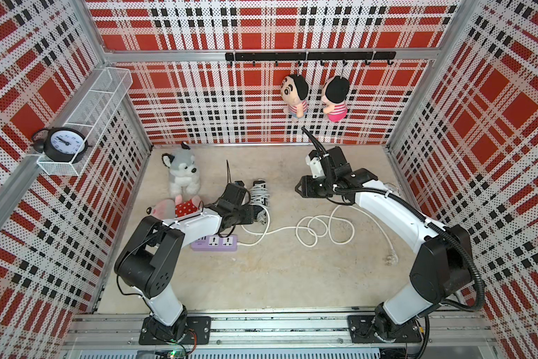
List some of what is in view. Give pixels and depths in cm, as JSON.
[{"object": "aluminium base rail", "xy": [315, 342], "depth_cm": 73.7}, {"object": "hanging doll pink shirt", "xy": [334, 102], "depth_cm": 98.4}, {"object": "grey husky plush toy", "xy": [184, 181], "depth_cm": 99.7}, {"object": "black alarm clock", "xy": [69, 145], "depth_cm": 65.5}, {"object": "black hook rail", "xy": [345, 56], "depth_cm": 89.7}, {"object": "white wire mesh shelf", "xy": [100, 99], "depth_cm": 76.2}]
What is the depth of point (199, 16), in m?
0.832
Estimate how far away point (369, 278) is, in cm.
85.4
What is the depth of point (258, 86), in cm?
104.4
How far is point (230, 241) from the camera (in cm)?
90.1
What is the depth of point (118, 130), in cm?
104.1
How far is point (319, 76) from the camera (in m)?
1.013
